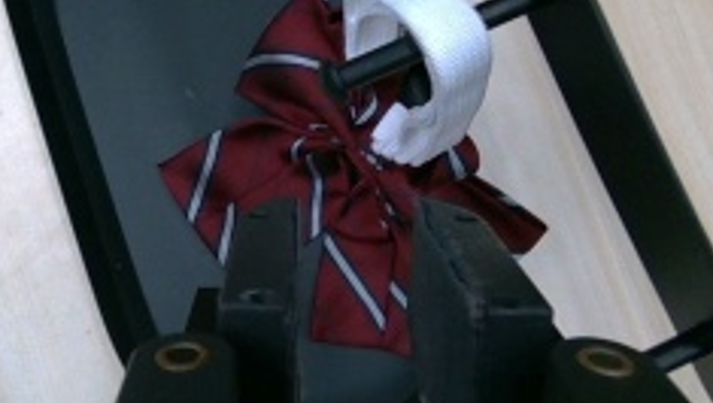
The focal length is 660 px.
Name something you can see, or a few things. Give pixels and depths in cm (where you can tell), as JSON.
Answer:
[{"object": "bow tie", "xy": [317, 149]}, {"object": "peg", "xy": [529, 1], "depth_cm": 11.5}, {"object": "band", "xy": [438, 53]}, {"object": "tray", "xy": [104, 34], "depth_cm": 28.4}]

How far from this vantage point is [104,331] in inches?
10.91

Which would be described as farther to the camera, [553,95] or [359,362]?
[553,95]

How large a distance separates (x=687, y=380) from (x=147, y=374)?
29.7cm

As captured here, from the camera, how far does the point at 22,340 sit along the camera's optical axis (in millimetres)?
273

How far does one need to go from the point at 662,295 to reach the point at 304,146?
0.538 ft

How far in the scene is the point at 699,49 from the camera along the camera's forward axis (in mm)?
316

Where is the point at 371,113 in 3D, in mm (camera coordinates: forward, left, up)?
(243, -5, 32)

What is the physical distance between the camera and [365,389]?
0.932 ft

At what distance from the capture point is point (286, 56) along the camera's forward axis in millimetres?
247

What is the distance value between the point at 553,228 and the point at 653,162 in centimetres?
19.9

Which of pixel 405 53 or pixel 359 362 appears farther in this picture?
pixel 359 362

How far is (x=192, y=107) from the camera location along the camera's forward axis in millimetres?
285

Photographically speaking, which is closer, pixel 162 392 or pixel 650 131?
pixel 162 392

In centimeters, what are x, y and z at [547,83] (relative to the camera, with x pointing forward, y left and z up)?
(30.7, -8.5, 5.3)

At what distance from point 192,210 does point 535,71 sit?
0.543ft

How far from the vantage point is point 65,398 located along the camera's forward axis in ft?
0.895

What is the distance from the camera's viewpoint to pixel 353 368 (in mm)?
284
